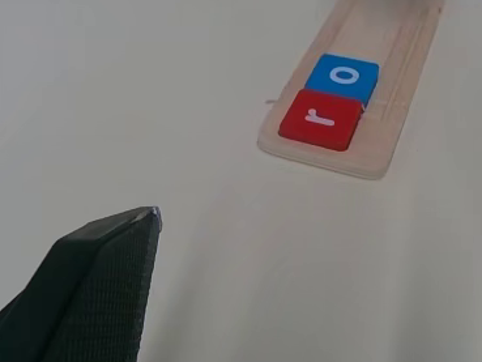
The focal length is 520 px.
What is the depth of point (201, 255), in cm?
18.4
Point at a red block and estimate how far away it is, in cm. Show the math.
Pixel: (320, 119)
Opposite edges: (287, 111), (356, 128)
Size in pixels = √((356 − 287)² + (128 − 111)²) = 71 px
Physical size ≈ 3.1 cm
Distance from the camera = focal length × physical size ÷ size in pixels = 520 × 3.1 ÷ 71 = 22.7 cm
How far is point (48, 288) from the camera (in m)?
0.068
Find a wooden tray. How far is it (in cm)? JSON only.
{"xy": [384, 21], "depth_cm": 28.1}
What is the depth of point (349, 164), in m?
0.207
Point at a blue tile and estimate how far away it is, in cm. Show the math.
Pixel: (337, 75)
Opposite edges: (314, 68), (374, 85)
Size in pixels = √((374 − 314)² + (85 − 68)²) = 62 px
Physical size ≈ 3.0 cm
Distance from the camera = focal length × physical size ÷ size in pixels = 520 × 3.0 ÷ 62 = 25.2 cm
